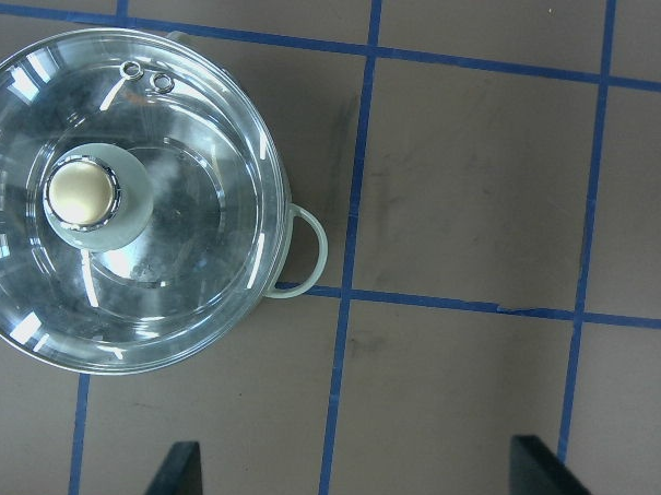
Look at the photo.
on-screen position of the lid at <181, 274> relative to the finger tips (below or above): above
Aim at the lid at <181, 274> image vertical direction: up
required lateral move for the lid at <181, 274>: left
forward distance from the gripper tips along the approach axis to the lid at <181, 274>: 261 mm
